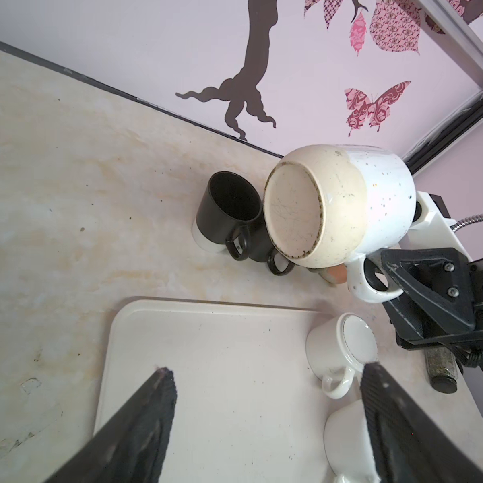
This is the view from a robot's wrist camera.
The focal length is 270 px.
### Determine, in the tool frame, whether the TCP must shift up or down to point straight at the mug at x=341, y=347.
down

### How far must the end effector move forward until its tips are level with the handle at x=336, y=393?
roughly 17.8 cm

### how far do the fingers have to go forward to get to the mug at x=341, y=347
roughly 21.1 cm

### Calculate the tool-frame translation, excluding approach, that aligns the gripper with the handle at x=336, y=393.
9.9 cm to the right, 27.1 cm down

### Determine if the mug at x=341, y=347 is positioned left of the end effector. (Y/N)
N

